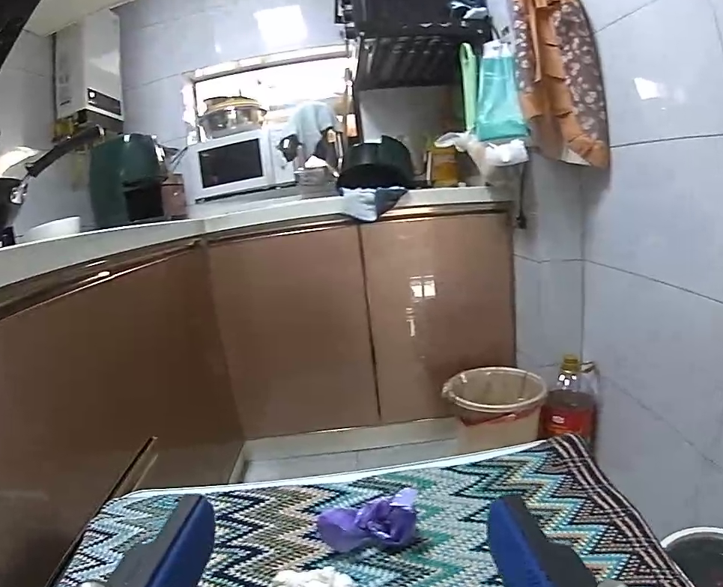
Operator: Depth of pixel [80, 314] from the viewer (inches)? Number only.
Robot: 23.3
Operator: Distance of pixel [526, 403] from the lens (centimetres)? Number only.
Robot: 104.5
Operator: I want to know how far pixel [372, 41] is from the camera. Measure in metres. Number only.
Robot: 1.234
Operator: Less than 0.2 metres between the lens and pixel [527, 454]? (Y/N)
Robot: N
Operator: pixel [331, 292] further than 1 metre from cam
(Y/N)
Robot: Y
